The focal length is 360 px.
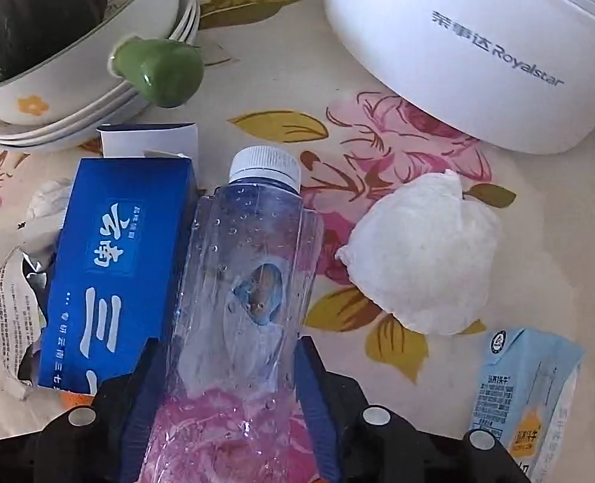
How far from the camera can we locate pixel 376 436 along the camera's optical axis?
7.0 centimetres

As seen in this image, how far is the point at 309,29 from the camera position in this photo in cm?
22.2

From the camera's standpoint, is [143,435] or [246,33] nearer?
[143,435]

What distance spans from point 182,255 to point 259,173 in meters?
0.044

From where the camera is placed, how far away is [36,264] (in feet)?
0.411

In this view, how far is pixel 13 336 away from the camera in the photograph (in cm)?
12.0

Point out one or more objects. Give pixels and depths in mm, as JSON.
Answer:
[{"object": "light blue drink carton", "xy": [521, 393], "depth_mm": 120}, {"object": "white electric pot", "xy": [468, 21], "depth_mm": 120}, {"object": "crumpled tissue", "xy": [426, 263], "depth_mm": 134}, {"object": "blue carton box", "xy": [119, 263], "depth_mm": 129}]

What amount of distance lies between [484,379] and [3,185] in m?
0.311

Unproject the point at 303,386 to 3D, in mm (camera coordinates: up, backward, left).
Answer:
(-43, -103, -3)

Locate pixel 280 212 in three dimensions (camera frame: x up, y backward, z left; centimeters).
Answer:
(1.0, -12.8, 0.6)

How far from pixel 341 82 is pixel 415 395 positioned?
176mm

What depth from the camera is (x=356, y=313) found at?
16.5 cm

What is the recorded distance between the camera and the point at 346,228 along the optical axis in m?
0.178

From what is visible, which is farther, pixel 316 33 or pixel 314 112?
pixel 316 33

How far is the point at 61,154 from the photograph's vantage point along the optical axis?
19.4 centimetres

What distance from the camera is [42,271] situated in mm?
125

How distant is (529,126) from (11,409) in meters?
0.328

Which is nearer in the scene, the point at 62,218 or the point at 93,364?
the point at 93,364
